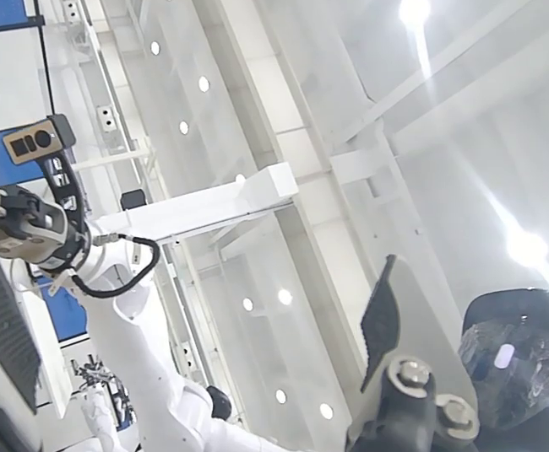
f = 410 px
closer one (the point at [392, 304], the point at [51, 131]): The point at [392, 304]
3D distance between the point at [392, 304] and the point at [467, 448]: 0.037 meters
the point at [85, 239] or the point at [461, 403] in front: The point at [461, 403]
